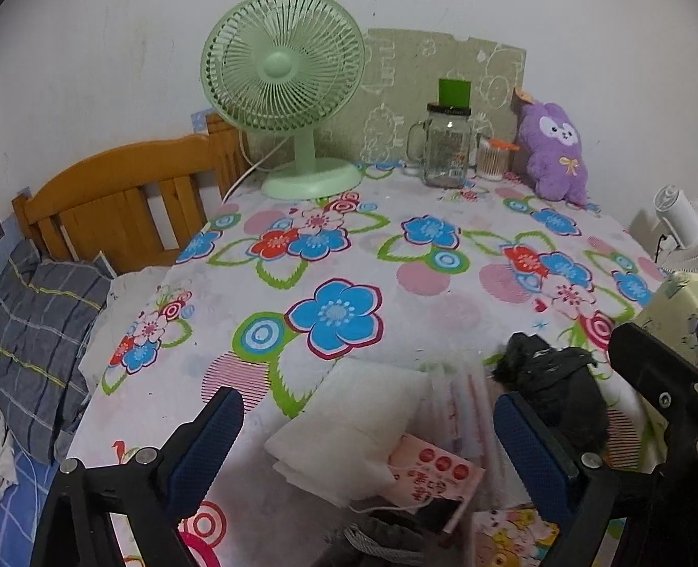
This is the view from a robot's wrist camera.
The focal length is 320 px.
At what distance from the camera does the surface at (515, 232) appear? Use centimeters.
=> Roughly 37.6 cm from the viewpoint.
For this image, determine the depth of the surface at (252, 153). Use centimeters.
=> 60.5 cm or so.
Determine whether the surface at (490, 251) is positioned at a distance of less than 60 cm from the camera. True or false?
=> true
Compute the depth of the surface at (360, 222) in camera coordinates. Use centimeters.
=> It's roughly 40.2 cm from the lens.
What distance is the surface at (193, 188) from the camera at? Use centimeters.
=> About 62.6 cm from the camera.
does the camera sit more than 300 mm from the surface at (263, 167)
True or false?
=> true
